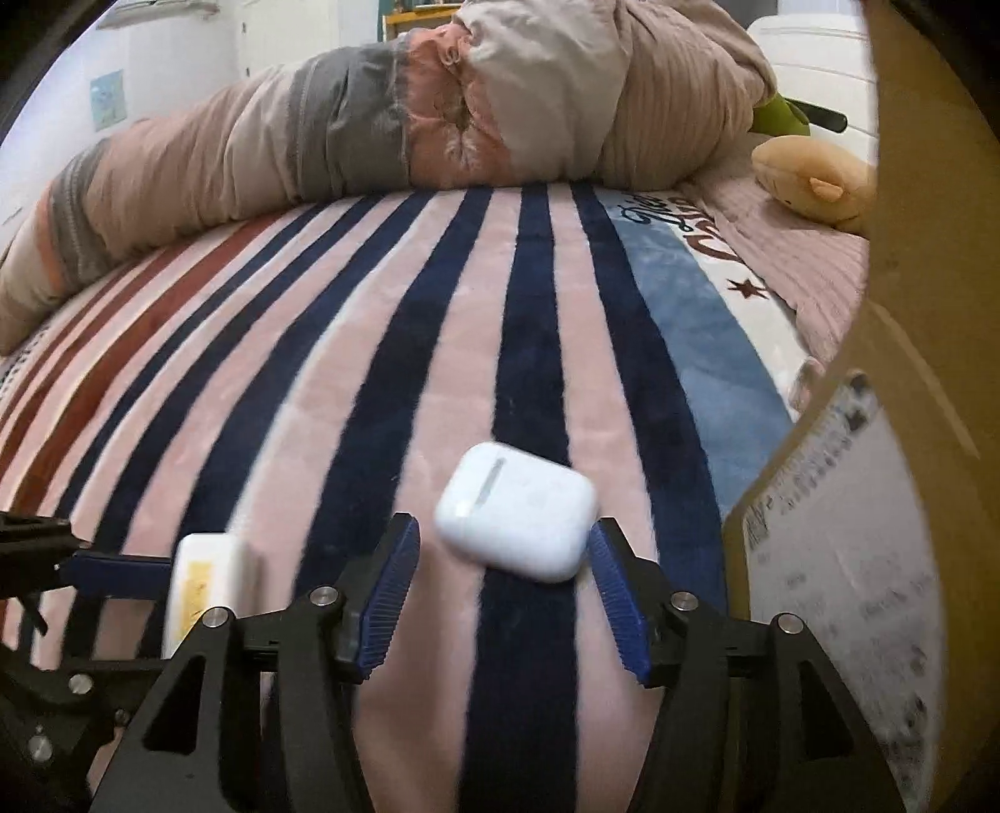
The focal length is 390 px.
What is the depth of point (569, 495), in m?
0.124
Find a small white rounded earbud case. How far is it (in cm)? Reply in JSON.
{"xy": [519, 512], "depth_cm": 11.9}
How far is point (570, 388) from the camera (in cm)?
17.9
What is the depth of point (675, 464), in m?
0.150
